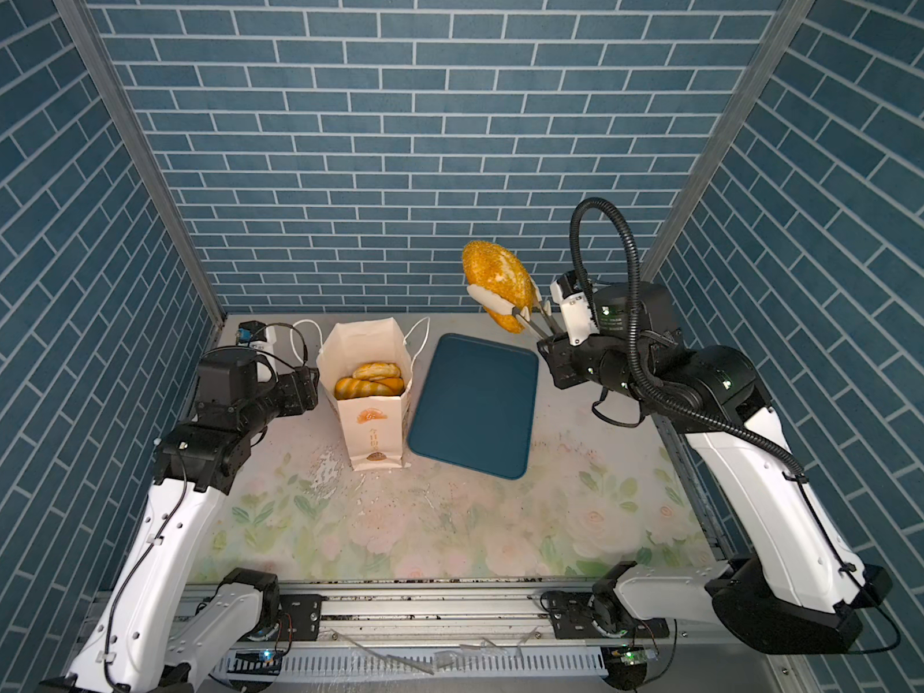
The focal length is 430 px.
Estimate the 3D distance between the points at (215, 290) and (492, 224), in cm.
79.4
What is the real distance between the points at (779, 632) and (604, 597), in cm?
29.4
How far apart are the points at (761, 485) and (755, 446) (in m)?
0.05
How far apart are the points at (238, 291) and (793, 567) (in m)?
1.25
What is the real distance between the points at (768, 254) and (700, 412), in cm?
60.8
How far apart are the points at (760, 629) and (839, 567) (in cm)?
10.0
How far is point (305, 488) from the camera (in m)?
0.92
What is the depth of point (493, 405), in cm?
102.9
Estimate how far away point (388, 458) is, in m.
0.91
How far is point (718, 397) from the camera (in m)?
0.38
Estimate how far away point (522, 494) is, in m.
0.90
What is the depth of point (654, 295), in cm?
41.5
